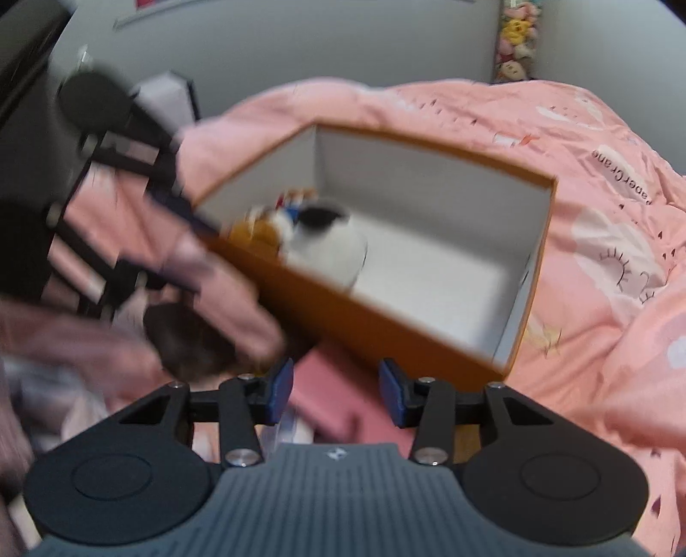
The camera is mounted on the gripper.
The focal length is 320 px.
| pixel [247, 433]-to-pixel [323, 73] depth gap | 126.7 cm |
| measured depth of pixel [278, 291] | 23.6 cm |
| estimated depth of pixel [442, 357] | 17.1 cm |
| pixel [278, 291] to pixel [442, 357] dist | 12.6 cm |
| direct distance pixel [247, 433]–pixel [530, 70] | 251.1 cm |
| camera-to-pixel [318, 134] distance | 38.1 cm |
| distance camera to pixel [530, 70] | 153.6 cm |
